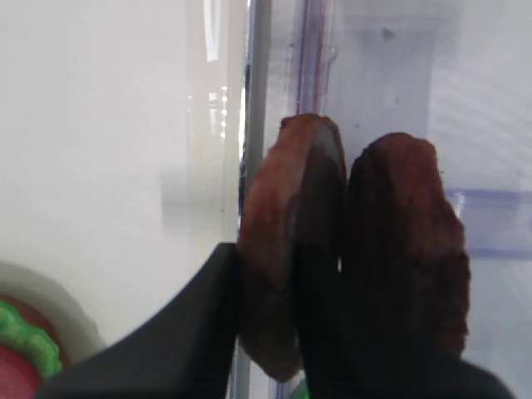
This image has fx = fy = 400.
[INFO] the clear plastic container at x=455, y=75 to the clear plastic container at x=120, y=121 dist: 0.150 meters
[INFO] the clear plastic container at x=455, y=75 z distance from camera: 0.180 meters
